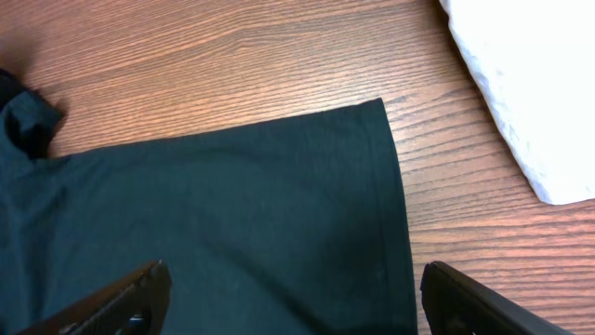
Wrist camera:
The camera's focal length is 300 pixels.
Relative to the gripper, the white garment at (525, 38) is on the right.
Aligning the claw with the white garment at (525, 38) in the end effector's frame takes 15.1 centimetres to the right and 6.6 centimetres up.
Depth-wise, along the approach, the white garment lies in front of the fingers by 14.3 centimetres.
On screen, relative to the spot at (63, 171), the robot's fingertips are lower.
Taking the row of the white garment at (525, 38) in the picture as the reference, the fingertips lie below it.
